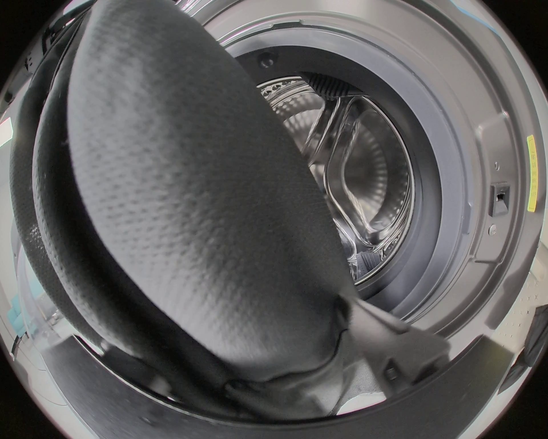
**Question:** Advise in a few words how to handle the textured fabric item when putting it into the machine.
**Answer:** Keep hold and fold it through the opening.

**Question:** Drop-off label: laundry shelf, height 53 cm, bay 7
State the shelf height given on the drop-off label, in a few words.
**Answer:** 53 cm

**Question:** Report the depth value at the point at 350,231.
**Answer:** Around 0.375 meters.

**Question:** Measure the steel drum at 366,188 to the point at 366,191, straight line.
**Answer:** Around 0.010 meters.

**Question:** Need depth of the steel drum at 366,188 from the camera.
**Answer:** Around 0.329 meters.

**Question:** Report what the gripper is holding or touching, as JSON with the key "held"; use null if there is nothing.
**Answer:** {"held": "dark grey textured fabric item"}

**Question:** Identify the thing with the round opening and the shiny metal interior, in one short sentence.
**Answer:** It is a front-loading washing machine or dryer.

